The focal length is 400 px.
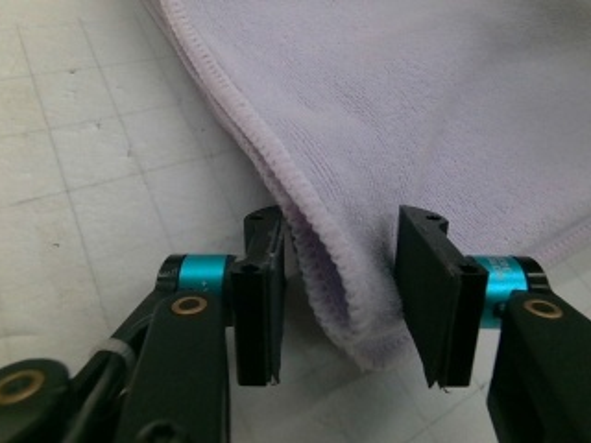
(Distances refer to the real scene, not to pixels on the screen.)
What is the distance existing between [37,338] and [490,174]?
154 millimetres

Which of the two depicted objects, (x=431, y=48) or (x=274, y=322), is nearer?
(x=274, y=322)

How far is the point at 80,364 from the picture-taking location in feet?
0.289

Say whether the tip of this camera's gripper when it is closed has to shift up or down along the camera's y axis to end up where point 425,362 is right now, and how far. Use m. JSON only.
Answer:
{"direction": "down", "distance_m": 0.023}

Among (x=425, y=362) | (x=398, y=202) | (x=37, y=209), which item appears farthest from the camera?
(x=398, y=202)

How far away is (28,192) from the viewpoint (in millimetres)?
106

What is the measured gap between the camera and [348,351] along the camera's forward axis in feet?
0.317

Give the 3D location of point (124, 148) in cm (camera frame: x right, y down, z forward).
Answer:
(-5.1, -2.2, 11.9)

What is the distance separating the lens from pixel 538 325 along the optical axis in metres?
0.065

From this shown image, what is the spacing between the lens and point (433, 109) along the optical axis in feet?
0.548

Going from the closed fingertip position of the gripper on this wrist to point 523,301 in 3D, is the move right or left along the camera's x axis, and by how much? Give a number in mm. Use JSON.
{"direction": "right", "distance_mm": 28}

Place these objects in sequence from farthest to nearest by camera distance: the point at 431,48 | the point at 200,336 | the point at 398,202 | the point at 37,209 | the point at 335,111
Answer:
the point at 431,48, the point at 335,111, the point at 398,202, the point at 37,209, the point at 200,336

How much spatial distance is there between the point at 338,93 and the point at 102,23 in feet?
0.297

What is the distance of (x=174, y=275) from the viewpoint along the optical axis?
0.076m

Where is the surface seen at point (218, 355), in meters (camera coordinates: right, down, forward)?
(-0.011, 0.019, 0.058)

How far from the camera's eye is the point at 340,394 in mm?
97

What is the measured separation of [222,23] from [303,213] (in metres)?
0.091

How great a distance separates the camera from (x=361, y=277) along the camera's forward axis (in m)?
0.091

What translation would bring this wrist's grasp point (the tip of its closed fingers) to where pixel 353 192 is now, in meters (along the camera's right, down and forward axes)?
(0.004, -0.015, 0.003)

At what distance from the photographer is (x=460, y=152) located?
15.9 centimetres

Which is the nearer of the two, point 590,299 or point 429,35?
point 590,299

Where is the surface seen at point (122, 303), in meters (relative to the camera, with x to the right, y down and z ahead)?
(-0.041, 0.020, 0.096)

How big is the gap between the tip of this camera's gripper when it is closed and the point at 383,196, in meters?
0.023

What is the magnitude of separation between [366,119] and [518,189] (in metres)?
0.064

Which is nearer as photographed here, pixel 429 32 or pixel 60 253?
pixel 60 253

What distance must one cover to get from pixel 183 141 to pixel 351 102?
6.6 centimetres

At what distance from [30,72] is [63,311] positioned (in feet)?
0.269
